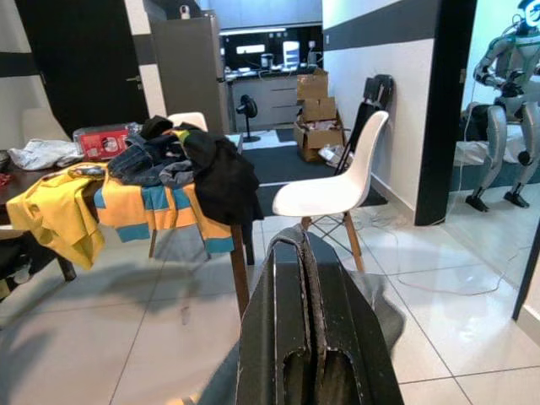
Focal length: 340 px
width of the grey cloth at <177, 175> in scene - 9.2 cm
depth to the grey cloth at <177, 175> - 95.2 cm
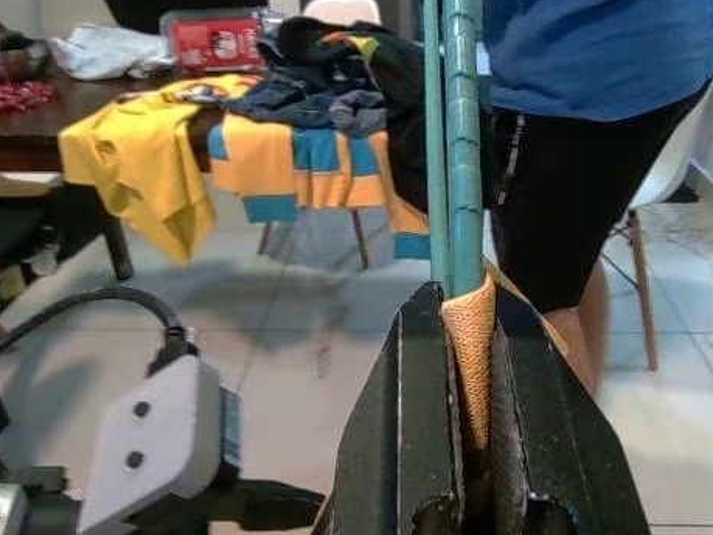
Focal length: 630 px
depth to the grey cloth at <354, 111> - 97.6 cm
